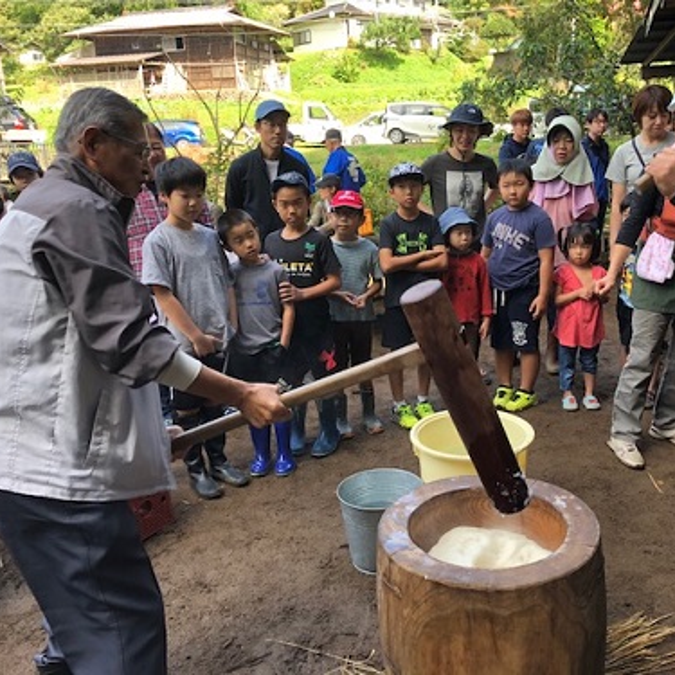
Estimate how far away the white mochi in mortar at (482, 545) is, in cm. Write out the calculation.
Edge pixels: (434, 545), (551, 554)
Physical size ~ 35.9 cm
Apparent size = sqrt((551 - 434)**2 + (554 - 545)**2) = 117 px
Focal length ~ 690 px
Depth = focal length * physical size / apparent size = 690 * 35.9 / 117 = 211.7 cm
